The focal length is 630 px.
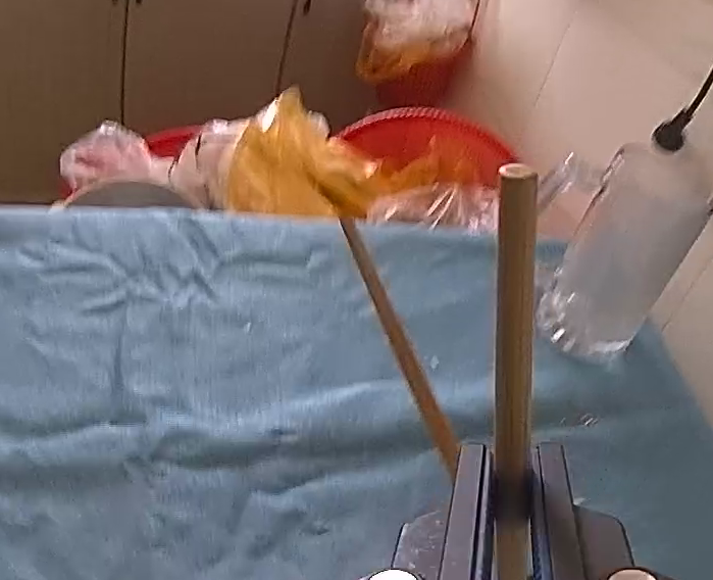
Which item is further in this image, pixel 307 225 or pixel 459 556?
pixel 307 225

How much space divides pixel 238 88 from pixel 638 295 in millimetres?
1158

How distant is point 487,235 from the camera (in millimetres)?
540

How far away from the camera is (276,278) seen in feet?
1.483

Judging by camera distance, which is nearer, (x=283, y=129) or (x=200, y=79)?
(x=283, y=129)

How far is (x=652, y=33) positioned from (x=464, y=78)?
55.7cm

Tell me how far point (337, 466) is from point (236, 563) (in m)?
0.084

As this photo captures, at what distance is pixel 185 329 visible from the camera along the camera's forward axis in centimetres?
40.3

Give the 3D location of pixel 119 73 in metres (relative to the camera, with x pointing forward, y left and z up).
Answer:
(1.282, 0.551, 0.471)

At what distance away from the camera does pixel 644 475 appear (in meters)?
0.381

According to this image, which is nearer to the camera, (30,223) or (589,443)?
(589,443)

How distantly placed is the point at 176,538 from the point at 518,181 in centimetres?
28.3

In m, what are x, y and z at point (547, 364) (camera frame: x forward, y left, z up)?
(0.442, -0.139, -0.055)

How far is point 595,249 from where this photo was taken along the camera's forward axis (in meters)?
0.412

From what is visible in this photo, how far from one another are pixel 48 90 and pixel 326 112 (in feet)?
2.211

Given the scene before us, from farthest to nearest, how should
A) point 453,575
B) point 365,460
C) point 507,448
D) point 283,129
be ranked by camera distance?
point 283,129, point 365,460, point 507,448, point 453,575

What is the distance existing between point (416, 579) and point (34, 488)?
0.298m

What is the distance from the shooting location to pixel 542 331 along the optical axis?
18.51 inches

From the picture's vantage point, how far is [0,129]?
1306 millimetres

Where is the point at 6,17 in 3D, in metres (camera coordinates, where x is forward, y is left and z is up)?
(1.123, 0.799, 0.569)

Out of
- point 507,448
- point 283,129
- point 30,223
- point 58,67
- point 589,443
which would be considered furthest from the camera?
point 58,67

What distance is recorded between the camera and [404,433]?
37.5 centimetres

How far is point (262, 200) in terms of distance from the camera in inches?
29.68
